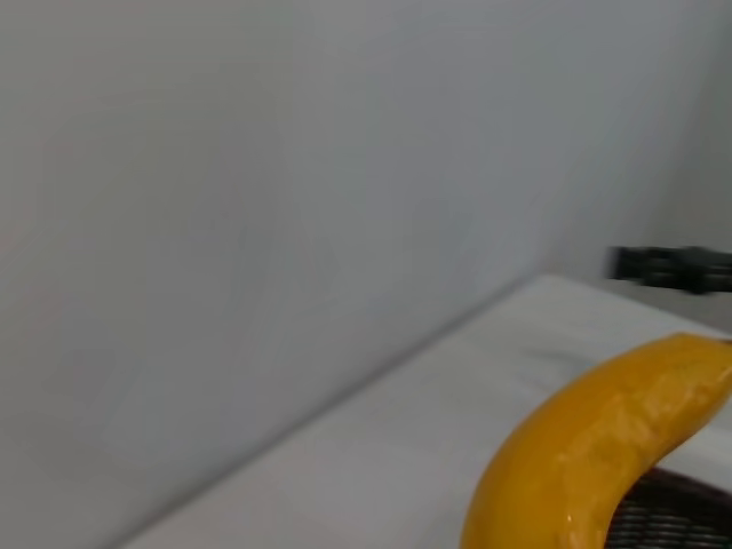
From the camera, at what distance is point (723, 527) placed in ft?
1.536

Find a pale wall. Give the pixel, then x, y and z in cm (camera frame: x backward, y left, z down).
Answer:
(287, 172), at (-45.7, 4.6, -6.9)

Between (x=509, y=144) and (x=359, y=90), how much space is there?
242 mm

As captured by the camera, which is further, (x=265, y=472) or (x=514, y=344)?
(x=514, y=344)

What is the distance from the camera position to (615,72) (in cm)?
79.2

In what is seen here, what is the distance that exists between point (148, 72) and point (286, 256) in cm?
17.2

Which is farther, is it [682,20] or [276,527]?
[682,20]

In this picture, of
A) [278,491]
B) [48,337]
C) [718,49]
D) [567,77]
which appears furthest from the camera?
[718,49]

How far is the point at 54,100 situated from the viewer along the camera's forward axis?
0.323m

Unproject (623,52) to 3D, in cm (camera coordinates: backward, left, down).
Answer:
(-78.6, -29.6, -25.2)

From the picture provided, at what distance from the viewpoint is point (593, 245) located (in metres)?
0.969

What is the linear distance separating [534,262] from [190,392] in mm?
502

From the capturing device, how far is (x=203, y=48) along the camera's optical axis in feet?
1.222

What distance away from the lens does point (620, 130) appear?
875 millimetres

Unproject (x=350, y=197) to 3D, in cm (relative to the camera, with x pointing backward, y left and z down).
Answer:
(-51.9, 0.6, -6.0)

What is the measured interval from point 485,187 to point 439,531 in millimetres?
325

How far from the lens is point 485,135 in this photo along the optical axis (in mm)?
633

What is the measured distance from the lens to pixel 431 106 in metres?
0.552
